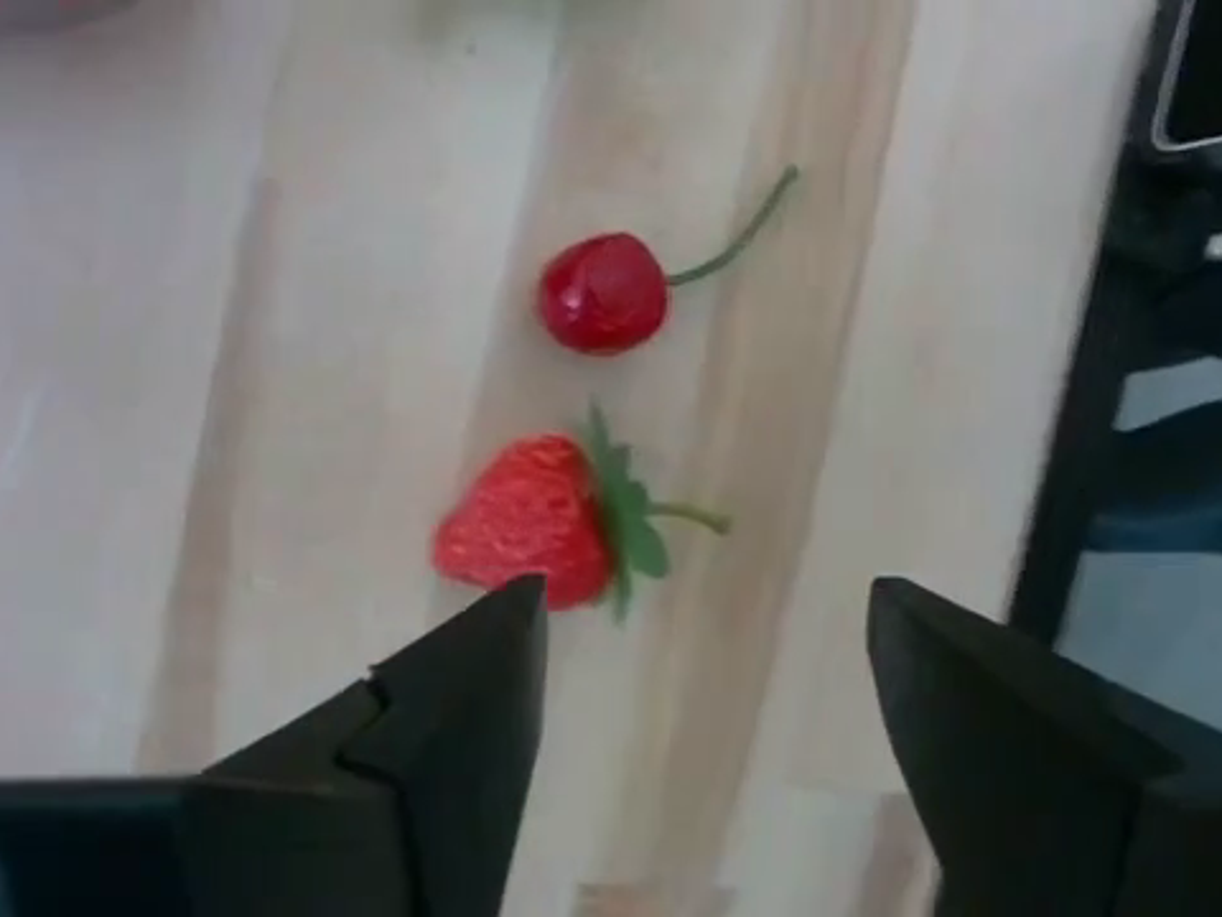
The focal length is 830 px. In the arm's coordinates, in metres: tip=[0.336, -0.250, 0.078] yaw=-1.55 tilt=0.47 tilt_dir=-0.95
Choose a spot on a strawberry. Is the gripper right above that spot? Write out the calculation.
Strawberry: pixel (535, 520)
Going straight down, the gripper lands at: (612, 560)
Gap right in the image: about -0.013 m
Gap up in the image: about 0.008 m
Image right, in the arm's axes = (cos(yaw), sin(yaw)) = (cos(-1.55), sin(-1.55)) = (0.021, -1.000)
Image up, in the arm's axes = (-sin(yaw), cos(yaw)) = (1.000, 0.021)
Move = gap right * image right + gap up * image up = -0.013 * (0.021, -1.000) + 0.008 * (1.000, 0.021) = (0.008, 0.013) m
Target = tip + move = (0.336, -0.250) + (0.008, 0.013) = (0.344, -0.237) m
Distance to move = sqrt(0.008^2 + 0.013^2) = 0.015 m
Lined up (within 0.02 m)? 0.015 < 0.02, so yes
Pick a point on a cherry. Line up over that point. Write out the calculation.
Cherry: pixel (596, 291)
Going straight down, the gripper lands at: (612, 560)
Gap right in the image: about 0.000 m
Gap up in the image: about 0.047 m
Image right, in the arm's axes = (cos(yaw), sin(yaw)) = (cos(-1.55), sin(-1.55)) = (0.021, -1.000)
Image up, in the arm's axes = (-sin(yaw), cos(yaw)) = (1.000, 0.021)
Move = gap right * image right + gap up * image up = 0.000 * (0.021, -1.000) + 0.047 * (1.000, 0.021) = (0.047, 0.001) m
Target = tip + move = (0.336, -0.250) + (0.047, 0.001) = (0.383, -0.249) m
Distance to move = sqrt(0.047^2 + 0.001^2) = 0.047 m
Lined up to begin with (within 0.02 m)? 0.047 >= 0.02, so no
